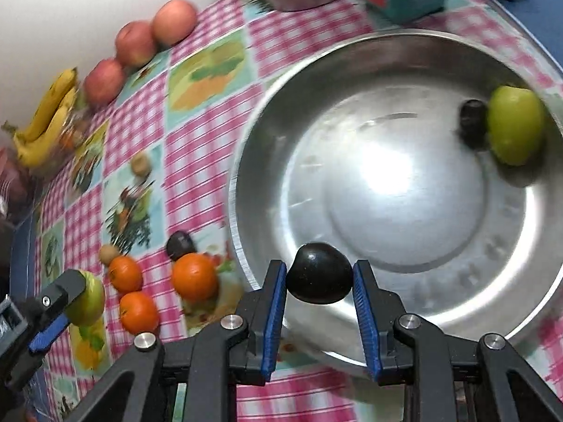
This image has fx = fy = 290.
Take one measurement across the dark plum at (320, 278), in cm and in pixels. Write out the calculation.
Physical size ≈ 2.6 cm
Opposite edges: (309, 303), (335, 248)
Apparent size = √((335 − 309)² + (303 − 248)²) = 61 px
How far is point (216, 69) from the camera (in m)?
0.29
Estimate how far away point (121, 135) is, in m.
0.31
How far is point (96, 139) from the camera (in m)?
0.34
